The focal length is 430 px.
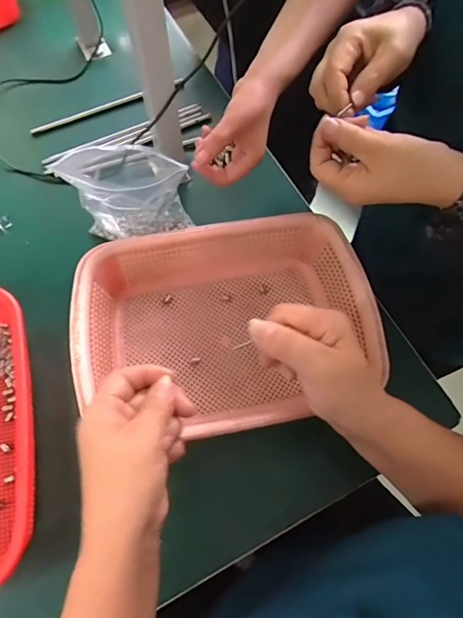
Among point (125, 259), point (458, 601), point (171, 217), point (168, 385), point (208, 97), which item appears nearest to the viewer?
point (458, 601)

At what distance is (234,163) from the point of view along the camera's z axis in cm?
45.5

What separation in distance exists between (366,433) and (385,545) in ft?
0.25

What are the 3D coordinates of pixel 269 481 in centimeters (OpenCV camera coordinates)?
(5.2, 24.0, 59.2)

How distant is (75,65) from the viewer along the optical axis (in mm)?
700

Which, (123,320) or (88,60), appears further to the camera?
(88,60)

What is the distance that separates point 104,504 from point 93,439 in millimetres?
41

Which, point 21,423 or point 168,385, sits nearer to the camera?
point 168,385

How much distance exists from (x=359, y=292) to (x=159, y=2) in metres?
0.32

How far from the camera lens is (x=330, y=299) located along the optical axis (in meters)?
0.50

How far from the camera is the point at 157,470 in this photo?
0.28m

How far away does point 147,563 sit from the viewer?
279mm

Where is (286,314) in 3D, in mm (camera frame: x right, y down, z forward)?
(40, 4, 313)

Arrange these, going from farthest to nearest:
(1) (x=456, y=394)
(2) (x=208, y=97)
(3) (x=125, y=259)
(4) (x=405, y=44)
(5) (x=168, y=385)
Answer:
1. (1) (x=456, y=394)
2. (2) (x=208, y=97)
3. (3) (x=125, y=259)
4. (4) (x=405, y=44)
5. (5) (x=168, y=385)

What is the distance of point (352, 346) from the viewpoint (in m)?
0.31

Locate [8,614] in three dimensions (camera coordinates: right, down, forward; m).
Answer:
(-0.208, 0.285, 0.397)

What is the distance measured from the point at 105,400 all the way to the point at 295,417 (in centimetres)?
17.3

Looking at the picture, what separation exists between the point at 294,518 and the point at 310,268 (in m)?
0.34

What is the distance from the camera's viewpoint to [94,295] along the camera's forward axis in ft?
1.49

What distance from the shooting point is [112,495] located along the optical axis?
0.881ft

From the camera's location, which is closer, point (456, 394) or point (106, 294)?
point (106, 294)

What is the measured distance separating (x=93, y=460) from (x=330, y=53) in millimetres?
378

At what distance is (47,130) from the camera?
0.64 meters
